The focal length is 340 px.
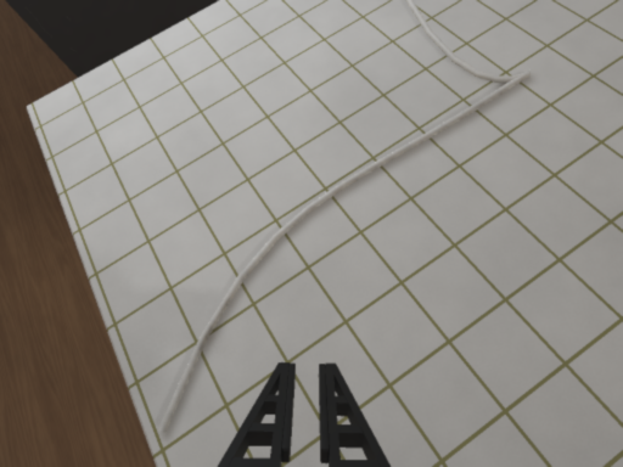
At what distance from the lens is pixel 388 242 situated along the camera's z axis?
0.190m

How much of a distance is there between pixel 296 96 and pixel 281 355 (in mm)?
171

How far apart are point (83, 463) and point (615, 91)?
102.6cm

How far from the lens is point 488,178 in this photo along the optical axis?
19.7 centimetres

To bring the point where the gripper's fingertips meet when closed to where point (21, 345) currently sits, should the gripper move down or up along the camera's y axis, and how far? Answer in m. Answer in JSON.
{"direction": "down", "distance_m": 0.232}

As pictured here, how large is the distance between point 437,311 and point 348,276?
0.048 m

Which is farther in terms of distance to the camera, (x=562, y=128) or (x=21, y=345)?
(x=21, y=345)

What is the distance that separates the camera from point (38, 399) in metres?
0.794

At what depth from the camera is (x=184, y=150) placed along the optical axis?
234 millimetres

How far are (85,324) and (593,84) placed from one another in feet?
3.361

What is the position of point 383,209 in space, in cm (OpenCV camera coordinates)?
(4.2, -1.4, 19.8)

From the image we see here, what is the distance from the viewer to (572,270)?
17.1cm

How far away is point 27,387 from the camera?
0.808 meters

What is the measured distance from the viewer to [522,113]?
0.690 ft

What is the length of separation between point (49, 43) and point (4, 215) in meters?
0.775

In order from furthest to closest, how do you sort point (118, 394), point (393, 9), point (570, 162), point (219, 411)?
point (118, 394) > point (393, 9) > point (570, 162) > point (219, 411)

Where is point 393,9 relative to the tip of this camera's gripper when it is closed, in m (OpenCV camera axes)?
(0.064, -0.219, 0.139)

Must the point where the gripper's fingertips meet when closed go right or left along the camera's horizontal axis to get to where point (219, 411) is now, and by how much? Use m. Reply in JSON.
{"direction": "left", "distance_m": 0.043}

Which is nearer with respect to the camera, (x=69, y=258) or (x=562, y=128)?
(x=562, y=128)

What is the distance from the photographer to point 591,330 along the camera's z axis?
16.0 cm

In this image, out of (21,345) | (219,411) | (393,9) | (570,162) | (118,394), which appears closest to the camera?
(219,411)

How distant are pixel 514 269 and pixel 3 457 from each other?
1.084m

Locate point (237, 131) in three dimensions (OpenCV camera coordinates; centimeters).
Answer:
(-5.0, -7.0, 23.5)

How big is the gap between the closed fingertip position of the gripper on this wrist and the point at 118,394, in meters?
0.845

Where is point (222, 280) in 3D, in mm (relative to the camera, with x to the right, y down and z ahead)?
(-51, 27, 194)

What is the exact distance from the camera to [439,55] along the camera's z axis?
0.237 meters
